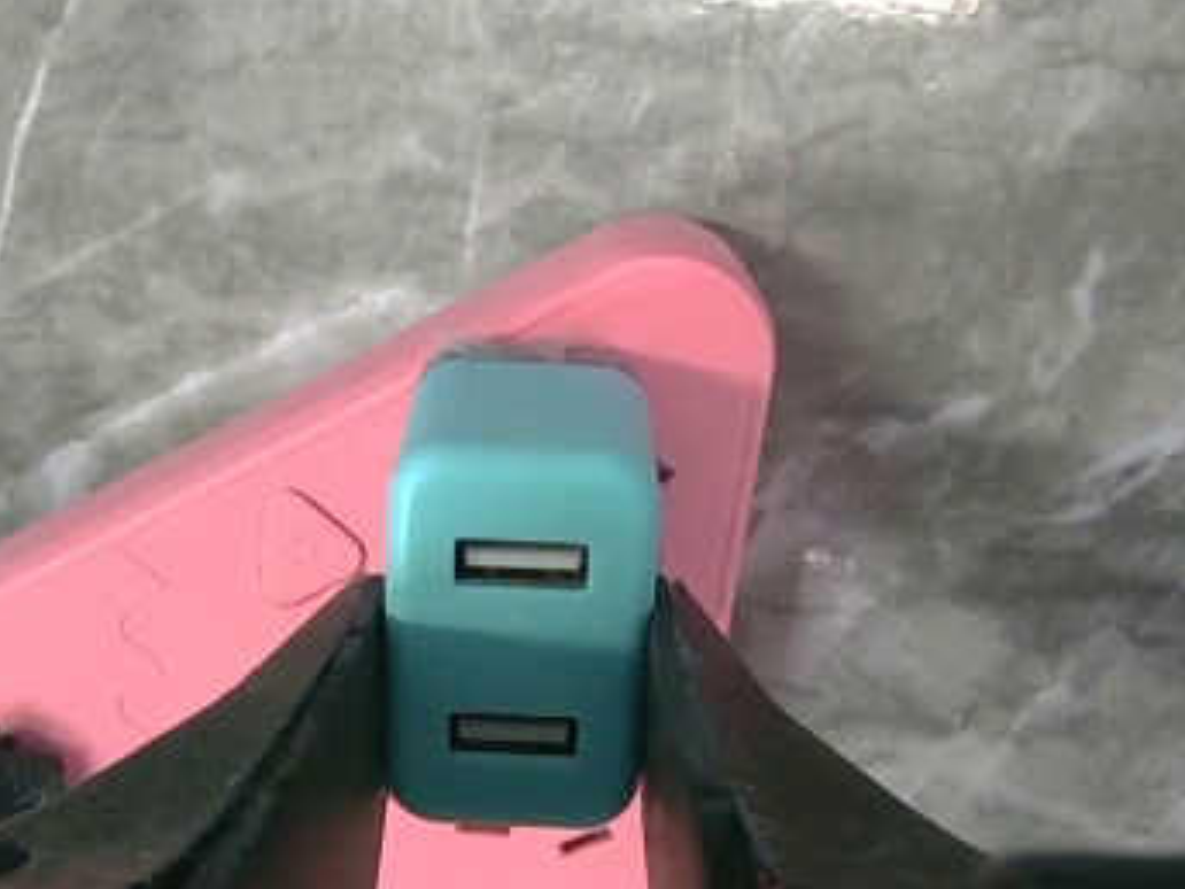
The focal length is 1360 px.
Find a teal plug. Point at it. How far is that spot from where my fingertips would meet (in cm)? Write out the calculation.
Where the fingertips would meet: pixel (514, 616), depth ≈ 14.9 cm
Teal plug: pixel (521, 628), depth ≈ 12.9 cm
Forward = object depth − fingertip depth = 12.9 − 14.9 = -2.0 cm
Right of the fingertips ≈ 0.1 cm
Down from the fingertips ≈ -0.1 cm
Total distance = √(forward² + right² + down²) = √((-2.0)² + 0.1² + (-0.1)²) = 2.0 cm
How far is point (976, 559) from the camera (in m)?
0.191
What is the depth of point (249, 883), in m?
0.072
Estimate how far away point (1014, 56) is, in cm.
17.4
